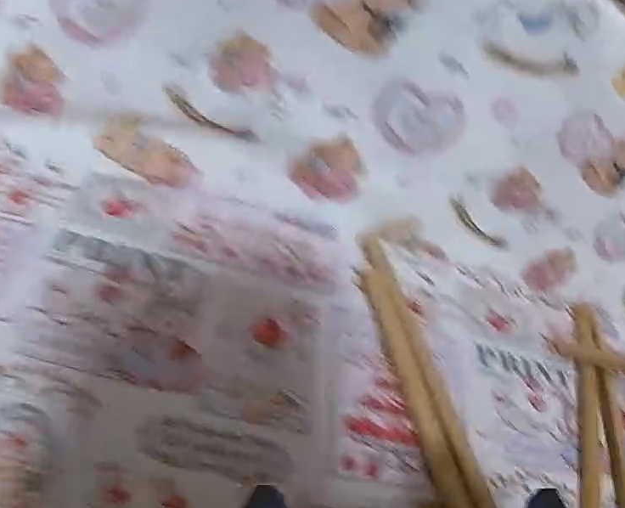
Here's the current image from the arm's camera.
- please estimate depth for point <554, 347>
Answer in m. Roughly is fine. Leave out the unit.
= 0.23
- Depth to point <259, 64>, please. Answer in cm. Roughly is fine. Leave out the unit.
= 19
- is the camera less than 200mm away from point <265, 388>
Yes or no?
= Yes
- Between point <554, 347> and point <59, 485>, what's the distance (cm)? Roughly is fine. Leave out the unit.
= 22
